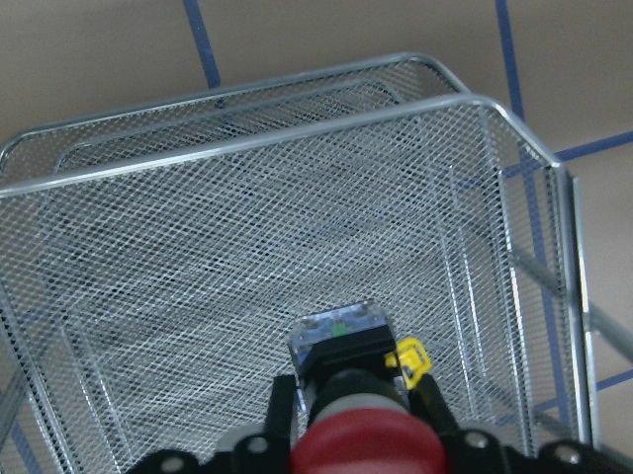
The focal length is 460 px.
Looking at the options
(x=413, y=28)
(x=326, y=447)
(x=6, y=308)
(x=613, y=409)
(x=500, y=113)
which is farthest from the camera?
(x=613, y=409)

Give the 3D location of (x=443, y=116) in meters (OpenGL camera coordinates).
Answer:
(0.060, 0.059, -0.226)

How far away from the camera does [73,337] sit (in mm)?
284

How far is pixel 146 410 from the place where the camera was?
305 mm

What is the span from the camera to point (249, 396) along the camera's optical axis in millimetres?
313

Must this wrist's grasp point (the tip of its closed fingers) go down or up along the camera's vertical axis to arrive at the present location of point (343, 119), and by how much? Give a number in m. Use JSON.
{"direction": "up", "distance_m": 0.110}

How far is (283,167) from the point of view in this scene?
10.05 inches

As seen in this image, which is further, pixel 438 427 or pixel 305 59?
pixel 305 59

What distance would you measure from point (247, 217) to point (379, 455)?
0.195m

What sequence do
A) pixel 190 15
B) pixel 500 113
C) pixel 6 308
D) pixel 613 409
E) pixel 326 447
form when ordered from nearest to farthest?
pixel 326 447, pixel 500 113, pixel 6 308, pixel 190 15, pixel 613 409

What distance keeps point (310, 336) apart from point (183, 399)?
0.189 metres

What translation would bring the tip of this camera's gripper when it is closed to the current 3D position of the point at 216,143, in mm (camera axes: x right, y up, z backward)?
(-56, 98, -34)

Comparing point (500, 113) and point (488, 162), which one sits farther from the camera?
point (488, 162)

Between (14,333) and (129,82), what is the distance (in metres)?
0.193

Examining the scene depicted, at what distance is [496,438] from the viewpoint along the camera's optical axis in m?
0.113

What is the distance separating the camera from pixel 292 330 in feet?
0.536

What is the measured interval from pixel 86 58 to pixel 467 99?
27.3 centimetres

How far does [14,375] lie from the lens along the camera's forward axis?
235 millimetres

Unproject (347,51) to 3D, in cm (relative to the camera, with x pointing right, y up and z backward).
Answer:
(2.0, 14.1, -35.4)

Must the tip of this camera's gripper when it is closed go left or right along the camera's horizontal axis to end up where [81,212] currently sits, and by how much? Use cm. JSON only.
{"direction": "left", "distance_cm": 12.9}

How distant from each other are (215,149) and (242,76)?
17.5 centimetres

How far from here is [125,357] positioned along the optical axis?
29.8 cm

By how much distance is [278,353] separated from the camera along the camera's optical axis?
1.024ft

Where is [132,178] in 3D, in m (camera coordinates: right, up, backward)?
(-0.084, 0.025, -0.201)

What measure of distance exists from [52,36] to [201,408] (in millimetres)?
281

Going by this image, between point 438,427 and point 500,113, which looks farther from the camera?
point 500,113

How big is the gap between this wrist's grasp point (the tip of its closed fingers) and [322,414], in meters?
0.040
